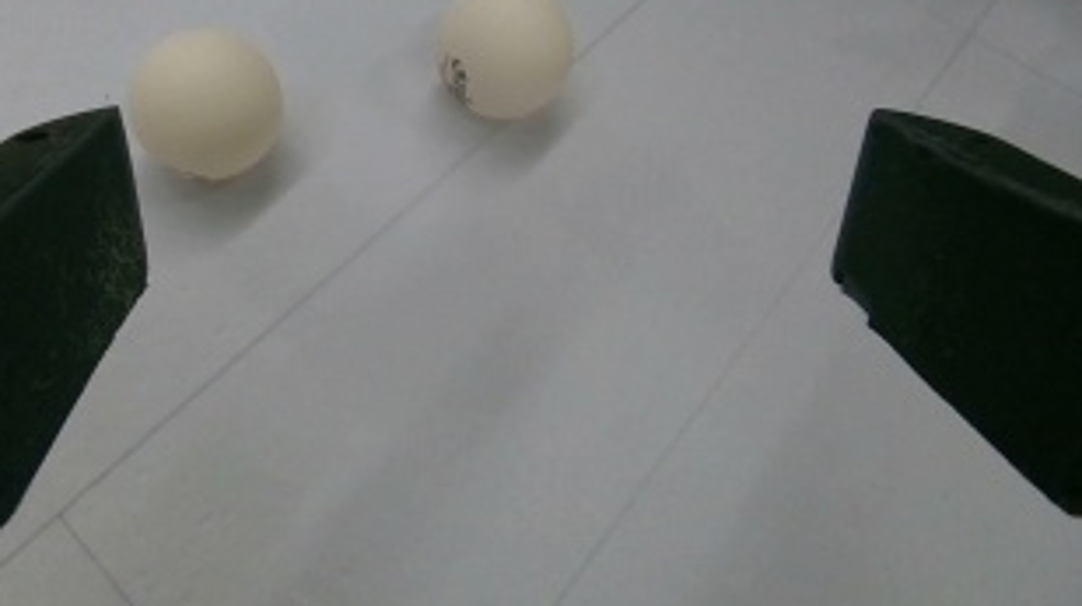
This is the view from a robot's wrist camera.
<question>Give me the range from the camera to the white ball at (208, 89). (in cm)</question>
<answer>Around 18.8cm.</answer>
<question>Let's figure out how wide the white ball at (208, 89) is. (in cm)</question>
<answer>Around 3.7cm.</answer>
